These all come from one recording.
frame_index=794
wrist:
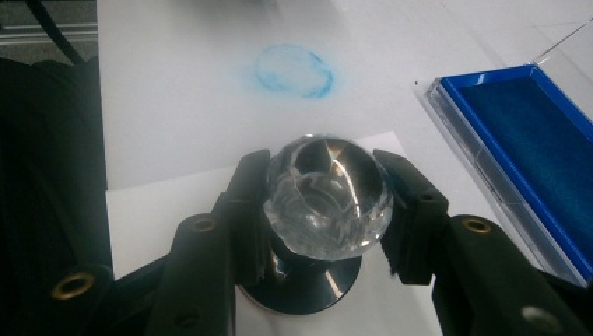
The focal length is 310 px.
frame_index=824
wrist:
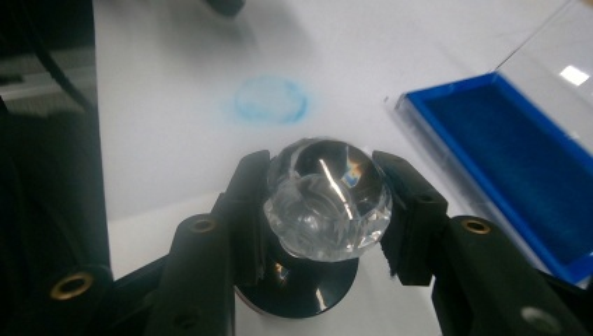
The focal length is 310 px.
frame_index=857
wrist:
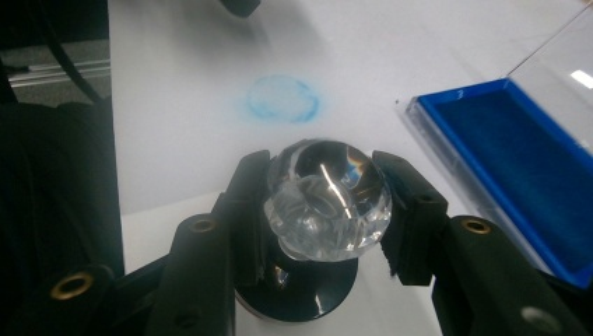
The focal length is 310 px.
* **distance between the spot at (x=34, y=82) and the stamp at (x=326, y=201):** 53.0 in
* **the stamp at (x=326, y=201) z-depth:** 3.2 in
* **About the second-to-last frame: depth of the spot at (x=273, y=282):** 3.8 in
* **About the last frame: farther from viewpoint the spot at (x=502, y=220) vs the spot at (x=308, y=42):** the spot at (x=308, y=42)
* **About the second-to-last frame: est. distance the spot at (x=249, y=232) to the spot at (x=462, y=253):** 1.9 in
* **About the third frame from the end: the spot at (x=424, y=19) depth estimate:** 9.6 in
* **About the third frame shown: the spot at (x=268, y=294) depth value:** 3.8 in
